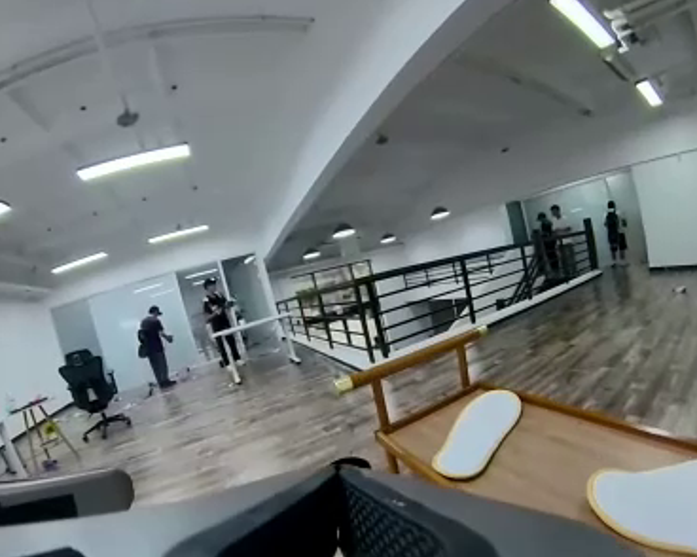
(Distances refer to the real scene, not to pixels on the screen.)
Kindly provide the distance between point <394, 376> and point <328, 256>.
435 cm
Which one is less deep in the scene, the low wooden rack seen at <567, 457> or point <203, 86>?
the low wooden rack seen at <567, 457>
Which lies at the greater depth: point <394, 376> or point <233, 188>?
point <233, 188>
Point <141, 237> nearer to the lens than point <186, 432>? Yes or no?
no
Using depth, how far is the low wooden rack seen at <567, 457> from point <233, 188>?
627 cm
Need depth of point <328, 256> from the camera.
664 cm
